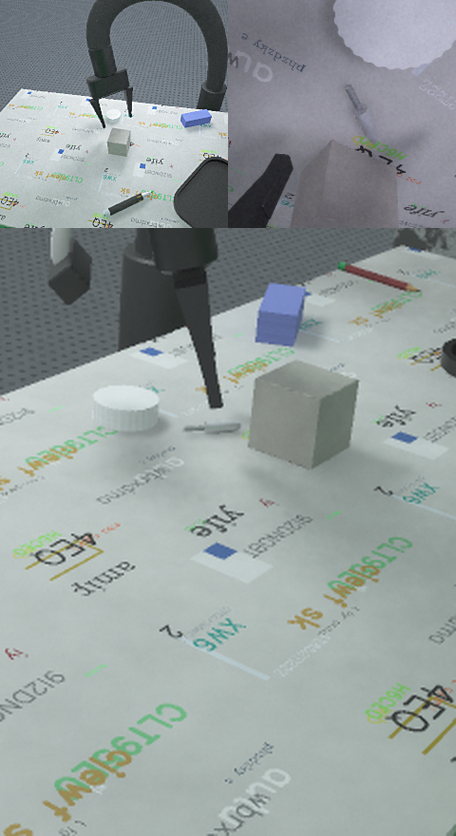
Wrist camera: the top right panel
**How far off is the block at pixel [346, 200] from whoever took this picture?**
5.8in

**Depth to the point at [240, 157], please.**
8.2in

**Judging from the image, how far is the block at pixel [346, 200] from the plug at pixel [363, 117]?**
2.1in

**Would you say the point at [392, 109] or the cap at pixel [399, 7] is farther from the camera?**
the point at [392, 109]

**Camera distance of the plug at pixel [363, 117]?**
5.5in

